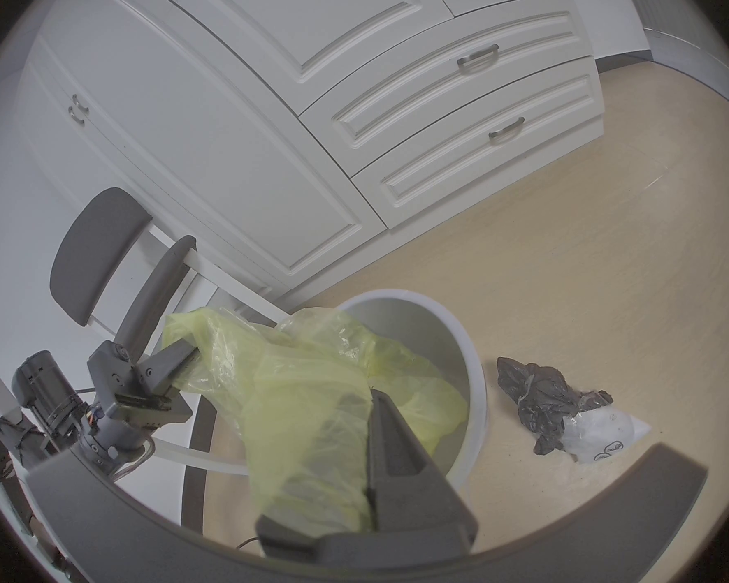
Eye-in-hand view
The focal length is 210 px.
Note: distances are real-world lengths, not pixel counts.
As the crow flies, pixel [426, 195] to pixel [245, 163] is 45.3 cm.
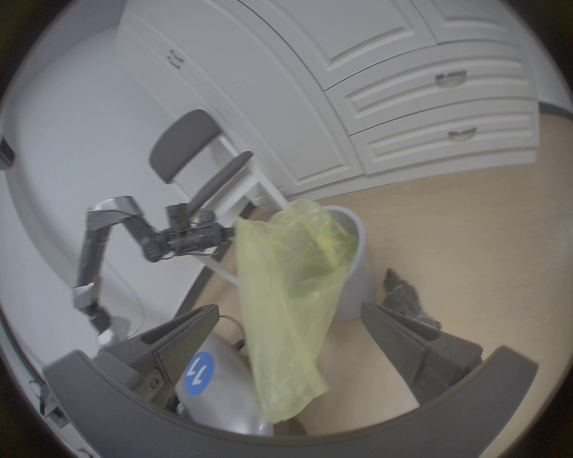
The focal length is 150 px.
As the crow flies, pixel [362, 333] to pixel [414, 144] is 61.3 cm.
